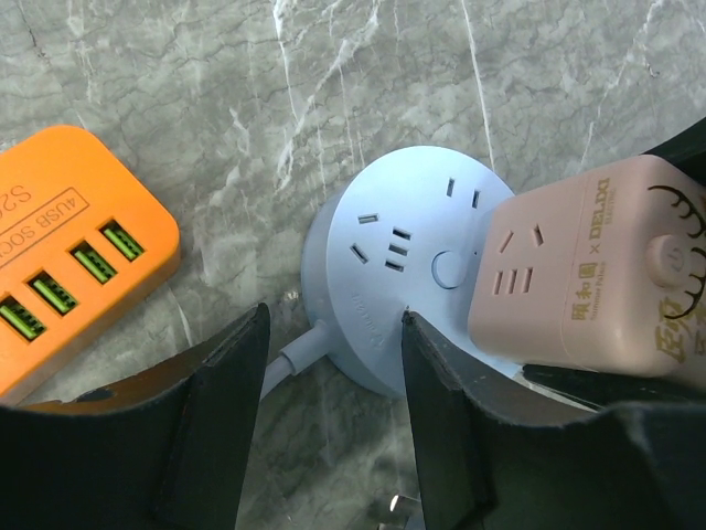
Please compute the straight-line distance between the point at 191,18 and the point at 145,413. Report lengths in cm. Answer in a sentence.
The point at 145,413 lies at a distance from the point at 191,18 of about 16.6 centimetres.

Please compute the straight-line distance between the point at 288,313 and the point at 313,284. Report lengths in cm. Answer in a sentence.
The point at 313,284 lies at a distance from the point at 288,313 of about 1.8 centimetres.

Please compute the straight-line distance between the point at 531,42 and the point at 199,493. Report lengths in cm. Answer in a sentence.
The point at 199,493 lies at a distance from the point at 531,42 of about 27.5 centimetres.

For this image, determine the depth of the point at 313,284. Report lengths in cm. Answer in a sentence.
The image puts the point at 313,284 at a depth of 15.9 centimetres.

